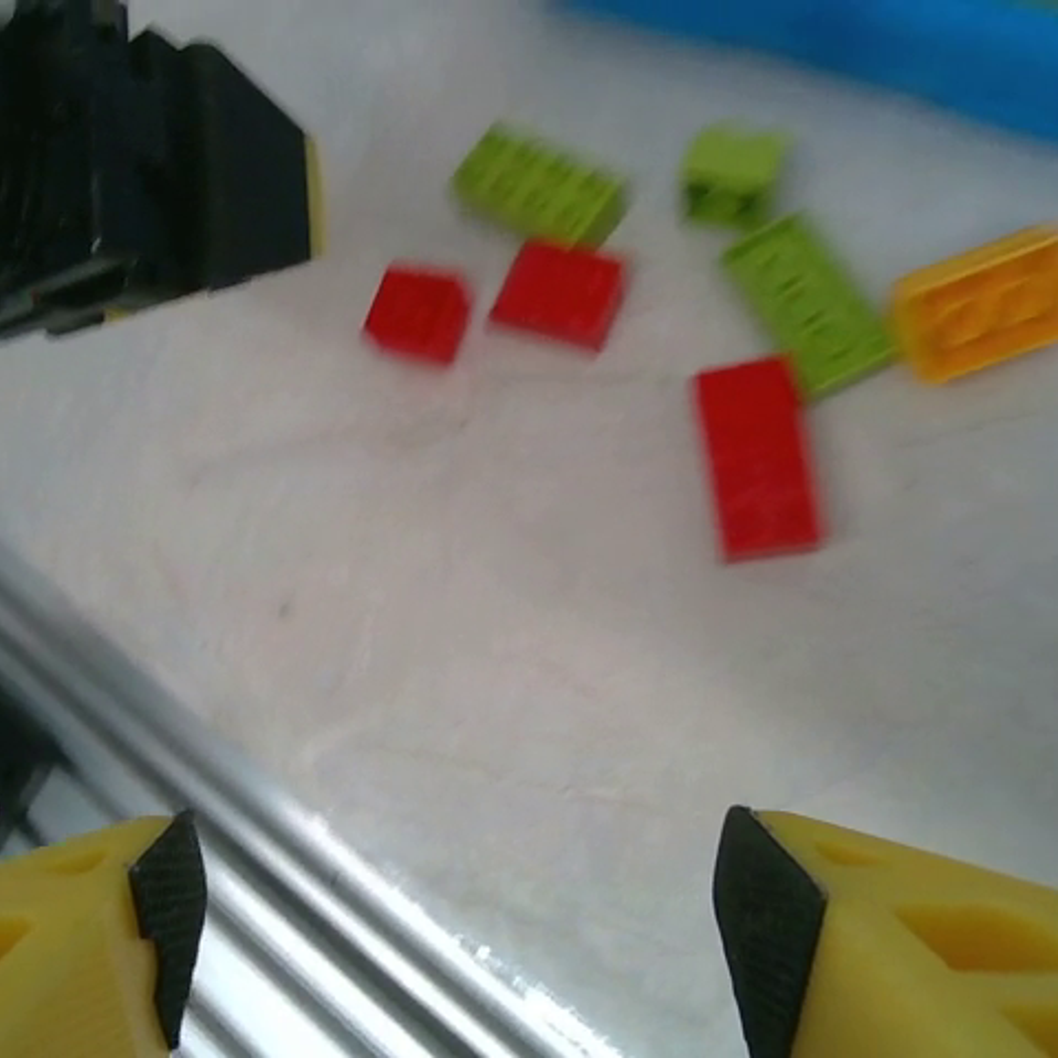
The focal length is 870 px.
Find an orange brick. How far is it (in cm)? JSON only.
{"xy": [995, 303], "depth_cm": 26.0}
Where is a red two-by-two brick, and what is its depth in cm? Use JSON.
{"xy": [750, 406], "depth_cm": 28.3}
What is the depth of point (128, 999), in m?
0.074
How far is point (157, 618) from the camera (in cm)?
35.6
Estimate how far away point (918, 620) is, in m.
0.267
